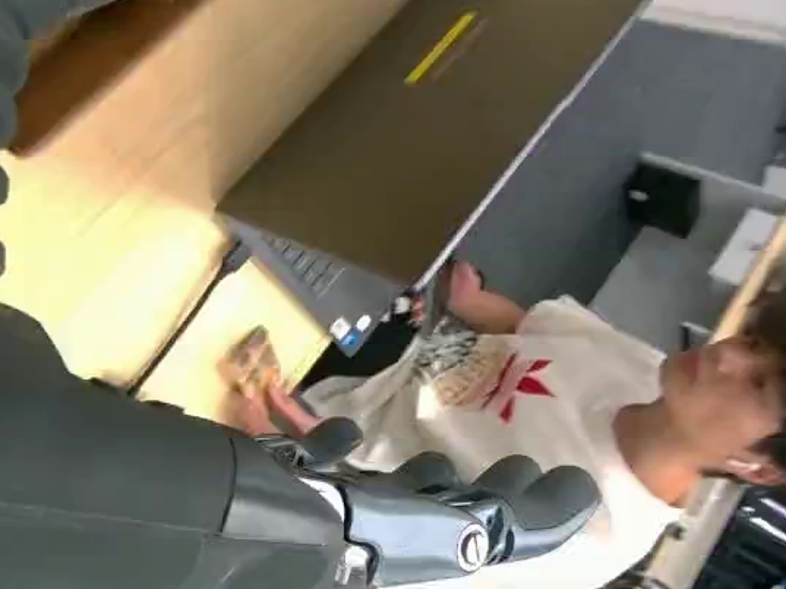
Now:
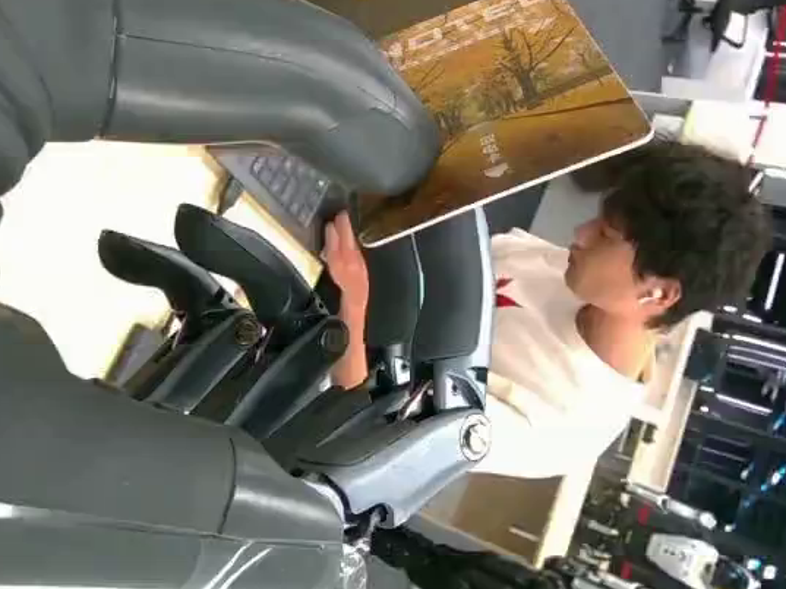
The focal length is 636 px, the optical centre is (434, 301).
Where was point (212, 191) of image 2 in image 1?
[216, 251]
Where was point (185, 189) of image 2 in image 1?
[189, 247]
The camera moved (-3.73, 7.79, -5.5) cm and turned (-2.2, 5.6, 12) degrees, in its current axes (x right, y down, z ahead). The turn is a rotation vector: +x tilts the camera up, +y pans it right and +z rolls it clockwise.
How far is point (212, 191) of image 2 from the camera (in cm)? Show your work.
Match in image 1: (216, 251)
Lens distortion: small
With the camera's turn undone = (216, 251) rotated by (2.2, -5.6, -12) degrees = (135, 279)
Parallax in y = 279 − 191 = 88 px
Pixels from centre = 279 − 301 = -22 px
Depth = (focal length × move down − pixels from centre × move ahead) / parallax = (636 × 7.79 − (-22) × (-5.5)) / 88 = (4954.44 − 121) / 88 = 4833.44 / 88 = 54.9 cm
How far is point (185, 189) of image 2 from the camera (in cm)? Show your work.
Match in image 1: (189, 247)
Lens distortion: small
With the camera's turn undone = (189, 247) rotated by (2.2, -5.6, -12) degrees = (105, 281)
Parallax in y = 281 − 189 = 92 px
Pixels from centre = 281 − 301 = -20 px
Depth = (focal length × move down − pixels from centre × move ahead) / parallax = (636 × 7.79 − (-20) × (-5.5)) / 92 = (4954.44 − 110) / 92 = 4844.44 / 92 = 52.7 cm
